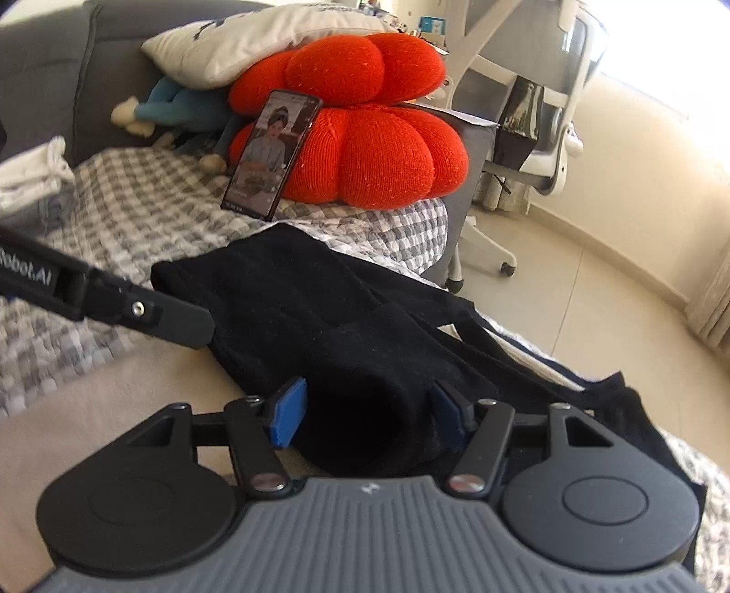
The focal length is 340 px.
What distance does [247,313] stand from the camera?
210mm

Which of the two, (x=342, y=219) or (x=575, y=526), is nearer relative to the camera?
(x=575, y=526)

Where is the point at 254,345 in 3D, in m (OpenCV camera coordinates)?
(-0.068, 0.026, 0.195)

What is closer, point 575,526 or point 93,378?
point 575,526

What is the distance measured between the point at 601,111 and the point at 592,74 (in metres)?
1.05

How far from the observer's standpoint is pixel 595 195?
159.0 centimetres

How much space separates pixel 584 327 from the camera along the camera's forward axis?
1.10m

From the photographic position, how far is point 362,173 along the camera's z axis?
0.37 metres

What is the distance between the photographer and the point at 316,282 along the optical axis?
0.25 meters

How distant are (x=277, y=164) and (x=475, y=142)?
1.577 ft

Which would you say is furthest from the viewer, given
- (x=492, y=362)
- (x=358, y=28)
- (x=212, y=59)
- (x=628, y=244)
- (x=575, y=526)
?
(x=628, y=244)

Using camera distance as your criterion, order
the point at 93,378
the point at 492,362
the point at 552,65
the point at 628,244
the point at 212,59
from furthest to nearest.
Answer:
the point at 628,244
the point at 552,65
the point at 212,59
the point at 492,362
the point at 93,378

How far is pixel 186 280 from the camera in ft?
0.70

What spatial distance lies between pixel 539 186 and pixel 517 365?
2.874 ft

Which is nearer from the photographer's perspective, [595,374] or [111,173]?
[111,173]

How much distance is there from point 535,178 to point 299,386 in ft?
3.28

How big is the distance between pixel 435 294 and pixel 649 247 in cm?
203.1

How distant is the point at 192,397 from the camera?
16.3cm

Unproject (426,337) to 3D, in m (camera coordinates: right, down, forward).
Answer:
(0.033, 0.019, 0.189)

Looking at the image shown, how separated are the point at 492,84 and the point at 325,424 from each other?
0.90m

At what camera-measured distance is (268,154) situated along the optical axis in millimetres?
344

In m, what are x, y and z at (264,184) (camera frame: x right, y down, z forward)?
(-0.114, -0.132, 0.349)

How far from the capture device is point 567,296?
1.28 metres
